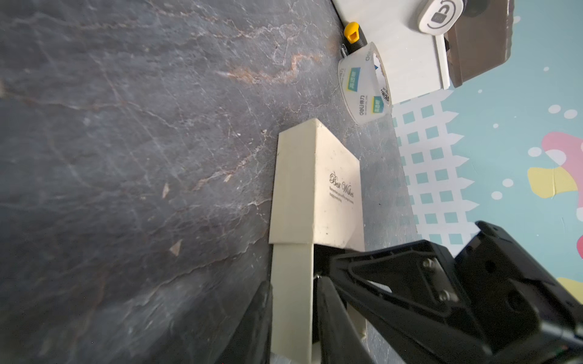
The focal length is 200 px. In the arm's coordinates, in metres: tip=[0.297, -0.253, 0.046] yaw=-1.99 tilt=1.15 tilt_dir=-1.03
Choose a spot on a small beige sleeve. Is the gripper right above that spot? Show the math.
Small beige sleeve: pixel (328, 185)
Spot straight below the gripper: (246, 286)
Error right in the image ≈ 0.035 m
Error up in the image ≈ 0.057 m
Image right, in the arm's axes = (cos(yaw), sin(yaw)) = (cos(-1.99), sin(-1.99)) = (-0.407, -0.913)
Image up, in the arm's axes = (-sin(yaw), cos(yaw)) = (0.913, -0.407)
Move = error right * image right + error up * image up = 0.035 * (-0.407, -0.913) + 0.057 * (0.913, -0.407) = (0.038, -0.055) m
Goal = tip + move = (0.297, -0.253) + (0.038, -0.055) = (0.335, -0.308) m
Distance to move = sqrt(0.038^2 + (-0.055)^2) = 0.067 m
Lined up (within 0.02 m)? 0.067 >= 0.02, so no
